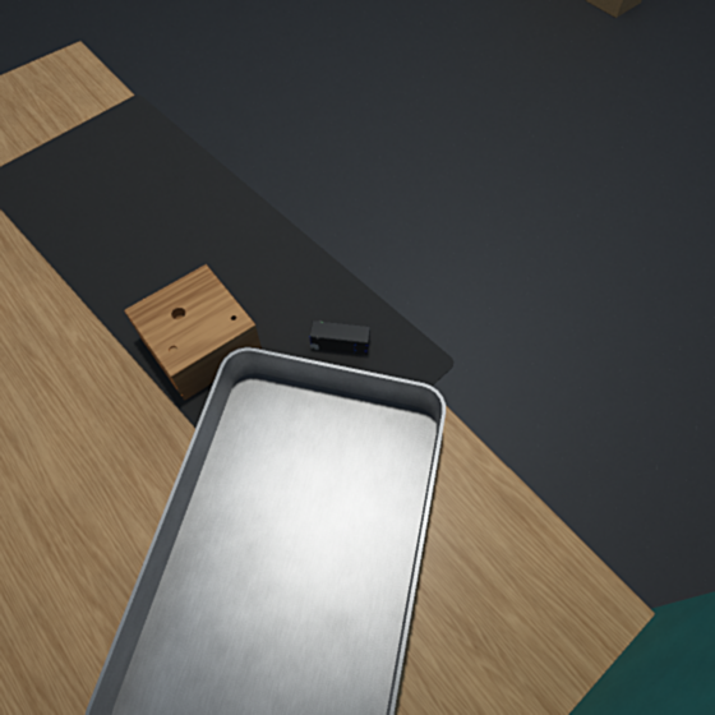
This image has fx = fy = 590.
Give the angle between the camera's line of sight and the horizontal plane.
61°
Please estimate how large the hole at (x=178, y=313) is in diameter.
1.6cm
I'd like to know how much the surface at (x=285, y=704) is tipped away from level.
0°
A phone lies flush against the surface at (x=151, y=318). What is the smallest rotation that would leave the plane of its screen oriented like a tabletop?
0°
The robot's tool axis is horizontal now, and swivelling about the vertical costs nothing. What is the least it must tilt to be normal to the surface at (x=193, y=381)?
0°
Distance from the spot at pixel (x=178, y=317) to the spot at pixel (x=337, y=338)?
18.0cm
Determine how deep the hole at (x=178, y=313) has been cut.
1.4cm
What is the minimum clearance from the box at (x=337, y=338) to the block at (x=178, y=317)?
5.7cm
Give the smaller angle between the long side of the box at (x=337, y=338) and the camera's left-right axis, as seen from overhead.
7°
